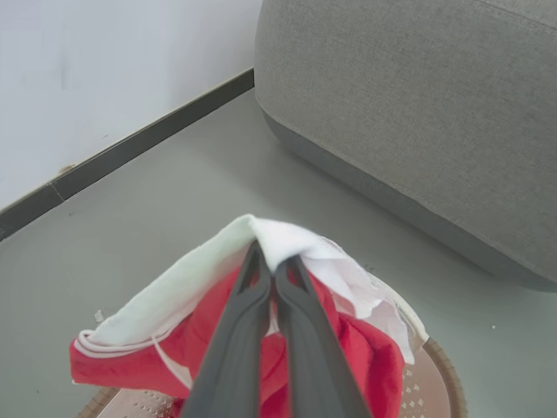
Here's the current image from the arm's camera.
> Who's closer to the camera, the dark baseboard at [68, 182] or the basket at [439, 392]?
The basket
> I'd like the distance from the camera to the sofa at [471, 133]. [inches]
About 11.7 inches
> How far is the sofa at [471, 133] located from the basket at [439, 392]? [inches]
About 9.5 inches
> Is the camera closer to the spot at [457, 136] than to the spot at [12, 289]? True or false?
True
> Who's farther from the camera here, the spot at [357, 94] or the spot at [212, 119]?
The spot at [212, 119]
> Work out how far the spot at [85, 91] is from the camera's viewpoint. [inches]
About 18.3 inches
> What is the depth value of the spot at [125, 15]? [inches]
About 17.5 inches
